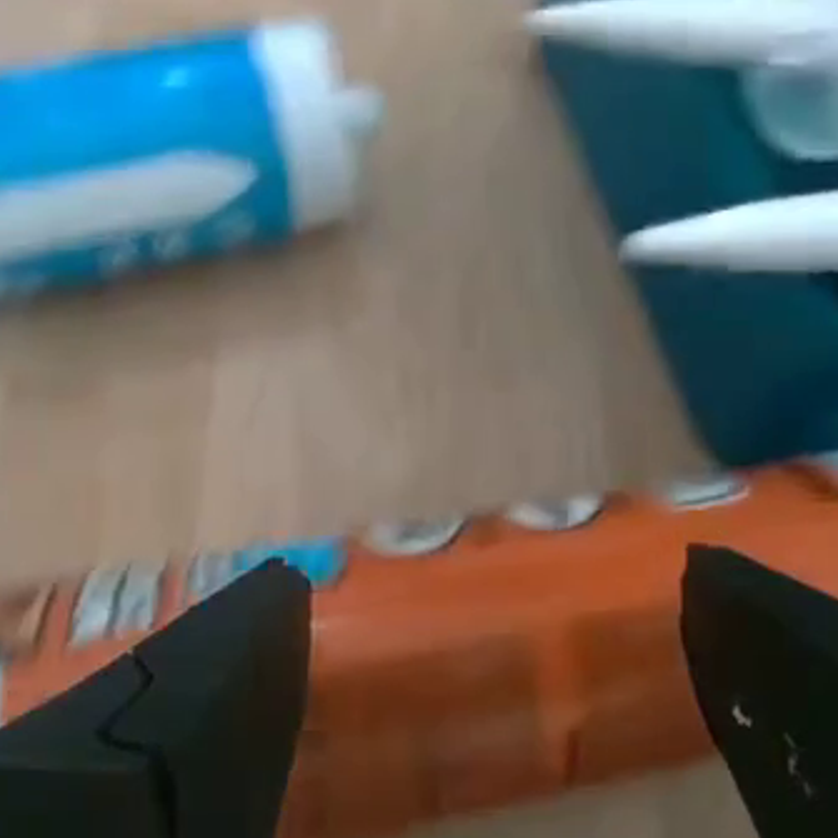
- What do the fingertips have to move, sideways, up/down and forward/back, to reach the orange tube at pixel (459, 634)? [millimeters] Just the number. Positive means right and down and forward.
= [-3, 17, 10]
